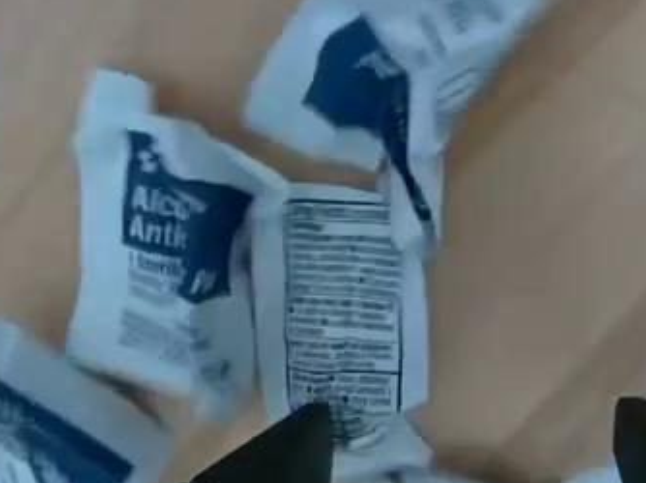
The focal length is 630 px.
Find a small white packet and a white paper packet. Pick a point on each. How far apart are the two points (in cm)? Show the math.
Small white packet: at (403, 28), depth ≈ 9.0 cm
White paper packet: at (33, 453), depth ≈ 10.9 cm
Gap in the image plane ≈ 9.2 cm
Depth gap = 10.9 - 9.0 = 1.9 cm
Total distance = √(gap in the image plane² + depth gap²) = √(9.2² + 1.9²) = 9.4 cm
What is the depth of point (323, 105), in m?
0.094
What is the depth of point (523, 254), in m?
0.105
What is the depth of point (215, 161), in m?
0.096
